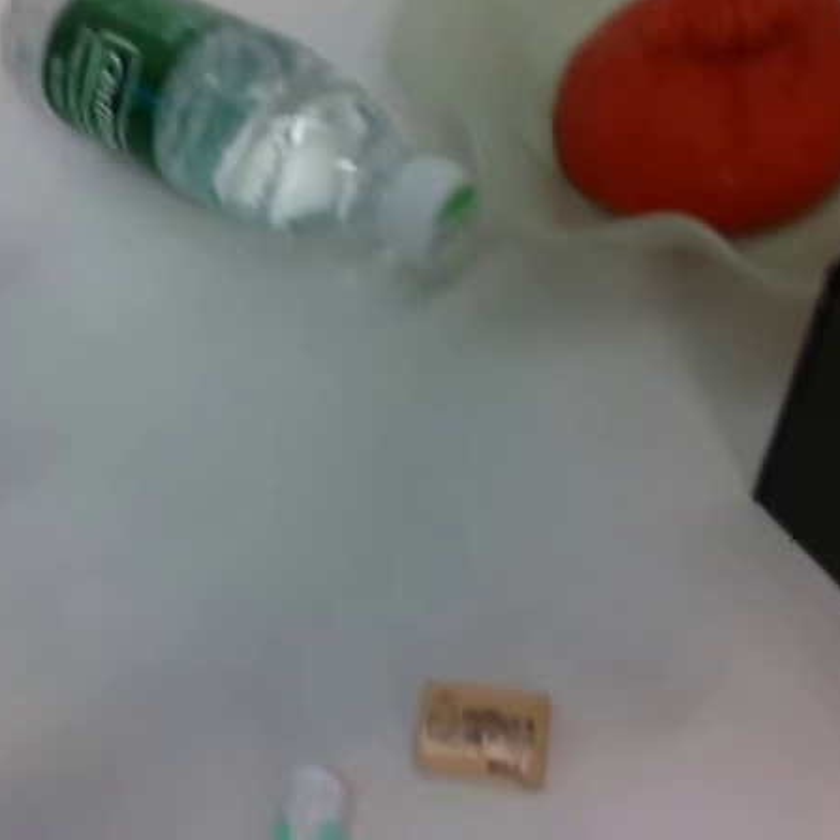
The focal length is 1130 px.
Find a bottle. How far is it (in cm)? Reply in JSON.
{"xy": [250, 126], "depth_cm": 34.7}
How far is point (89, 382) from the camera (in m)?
0.375
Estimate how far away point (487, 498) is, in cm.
32.8
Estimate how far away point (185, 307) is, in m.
0.383
